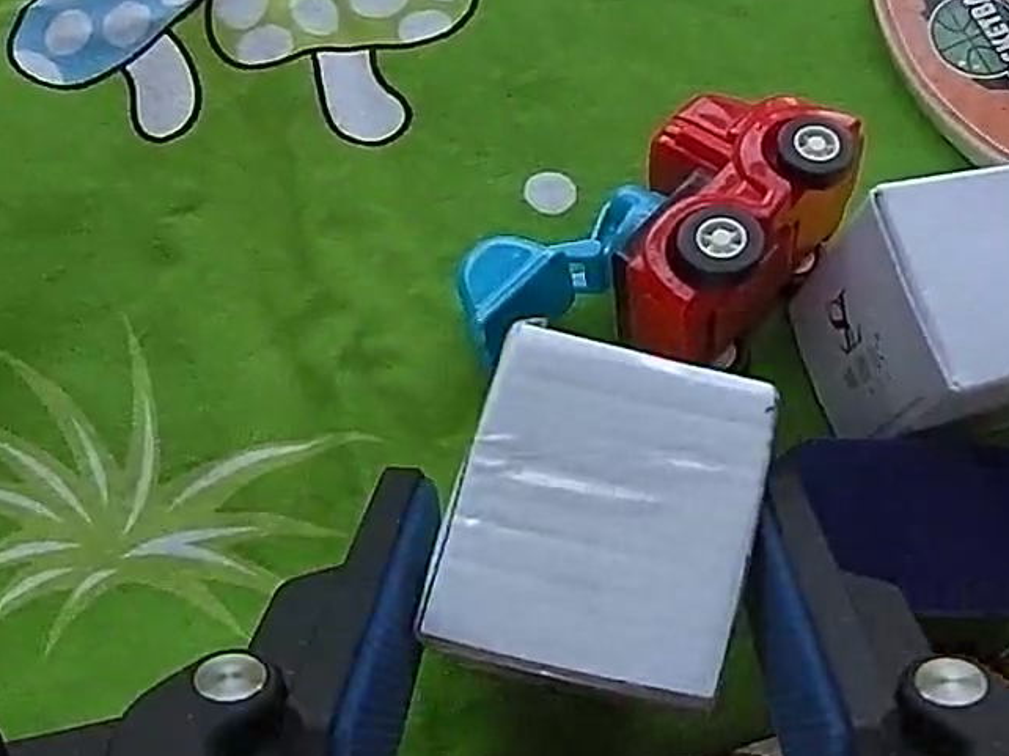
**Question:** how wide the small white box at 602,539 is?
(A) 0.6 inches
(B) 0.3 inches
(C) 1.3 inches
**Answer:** C

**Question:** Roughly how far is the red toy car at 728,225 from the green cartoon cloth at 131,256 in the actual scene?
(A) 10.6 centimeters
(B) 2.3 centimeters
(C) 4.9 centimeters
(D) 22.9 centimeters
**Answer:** A

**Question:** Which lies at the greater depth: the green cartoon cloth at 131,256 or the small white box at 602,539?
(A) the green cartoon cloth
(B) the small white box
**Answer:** A

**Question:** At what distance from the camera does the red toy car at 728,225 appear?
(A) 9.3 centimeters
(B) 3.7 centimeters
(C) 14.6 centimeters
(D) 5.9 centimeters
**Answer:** C

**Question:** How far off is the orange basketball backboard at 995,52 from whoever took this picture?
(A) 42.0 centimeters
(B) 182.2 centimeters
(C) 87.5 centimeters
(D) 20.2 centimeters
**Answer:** D

